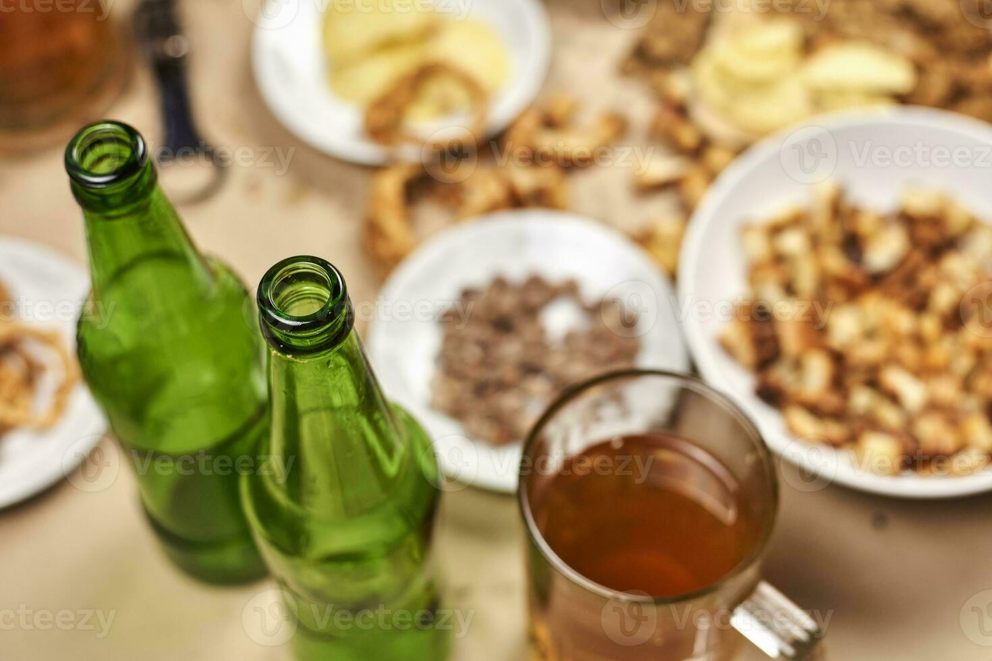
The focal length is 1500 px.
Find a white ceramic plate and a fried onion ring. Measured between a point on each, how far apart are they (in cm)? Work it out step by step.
White ceramic plate: at (511, 260), depth ≈ 80.1 cm
Fried onion ring: at (405, 95), depth ≈ 84.6 cm
Gap in the image plane ≈ 11.2 cm
Depth gap = 84.6 − 80.1 = 4.5 cm
Total distance = √(gap in the image plane² + depth gap²) = √(11.2² + 4.5²) = 12.1 cm
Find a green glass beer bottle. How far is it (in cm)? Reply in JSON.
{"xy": [169, 356], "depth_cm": 64.0}
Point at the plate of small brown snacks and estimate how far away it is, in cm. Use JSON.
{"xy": [514, 331], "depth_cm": 77.3}
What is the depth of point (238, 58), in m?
0.887
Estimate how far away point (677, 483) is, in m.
0.629
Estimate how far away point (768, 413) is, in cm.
73.1
